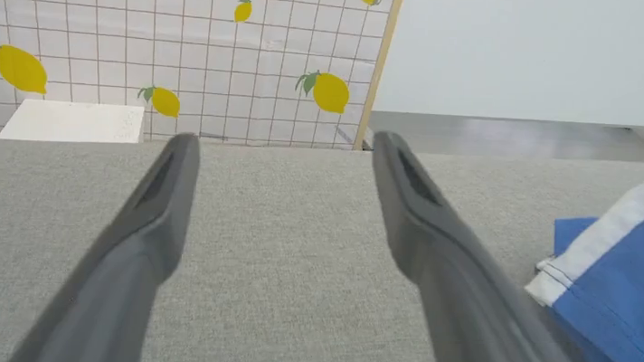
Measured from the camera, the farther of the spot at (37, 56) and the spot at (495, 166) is the spot at (37, 56).
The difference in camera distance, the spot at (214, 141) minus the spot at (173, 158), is 79.7cm.
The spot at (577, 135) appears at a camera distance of 144.9cm.
